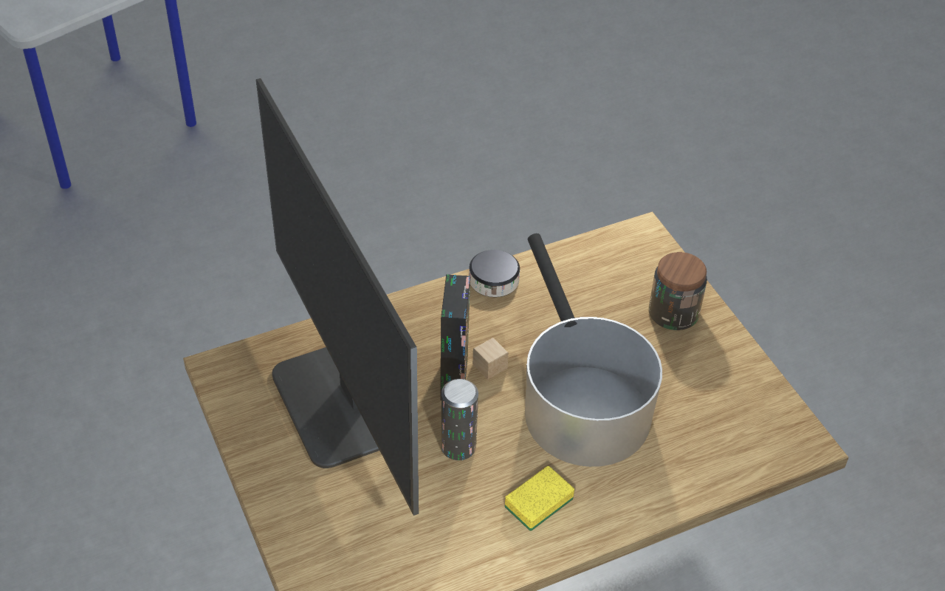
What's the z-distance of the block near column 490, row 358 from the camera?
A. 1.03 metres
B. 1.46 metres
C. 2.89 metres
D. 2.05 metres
D.
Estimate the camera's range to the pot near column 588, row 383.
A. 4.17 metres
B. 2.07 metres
B.
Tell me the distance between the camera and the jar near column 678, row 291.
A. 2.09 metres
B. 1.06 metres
A.
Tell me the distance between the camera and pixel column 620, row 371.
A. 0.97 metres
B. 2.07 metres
B.
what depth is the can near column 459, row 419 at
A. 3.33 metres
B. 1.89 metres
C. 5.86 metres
B.
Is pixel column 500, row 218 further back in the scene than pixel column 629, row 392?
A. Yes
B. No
A.
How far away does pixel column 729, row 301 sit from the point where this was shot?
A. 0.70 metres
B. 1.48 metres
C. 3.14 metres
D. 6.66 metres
C.
